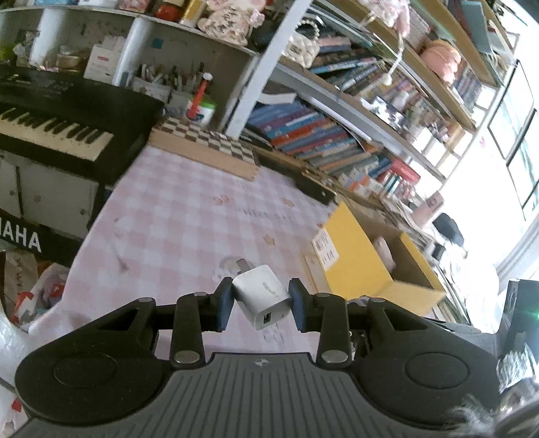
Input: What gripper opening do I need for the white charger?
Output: 2.6 centimetres
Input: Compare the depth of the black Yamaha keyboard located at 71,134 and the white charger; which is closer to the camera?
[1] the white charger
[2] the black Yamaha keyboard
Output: [1] the white charger
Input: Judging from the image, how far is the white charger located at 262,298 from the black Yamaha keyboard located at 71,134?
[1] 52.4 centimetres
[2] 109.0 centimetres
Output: [1] 52.4 centimetres
